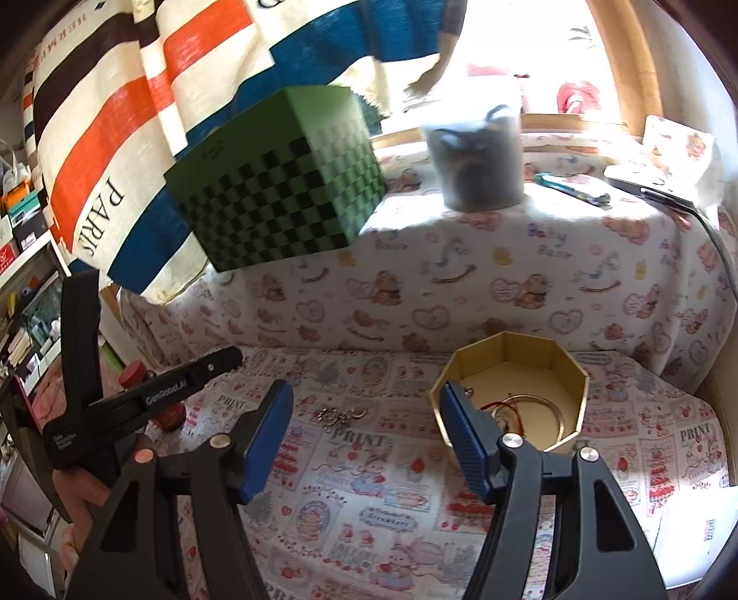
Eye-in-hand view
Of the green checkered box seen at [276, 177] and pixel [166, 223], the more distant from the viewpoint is pixel [166, 223].
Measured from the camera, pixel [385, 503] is 18.0 cm away.
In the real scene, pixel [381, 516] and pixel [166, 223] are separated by 35.0 cm, point to point.
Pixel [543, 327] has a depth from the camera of 22.8 cm.
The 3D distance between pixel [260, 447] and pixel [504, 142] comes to 22.8 cm.
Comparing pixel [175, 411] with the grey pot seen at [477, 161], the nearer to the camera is the grey pot seen at [477, 161].
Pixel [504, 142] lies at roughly 16.1 cm from the camera.
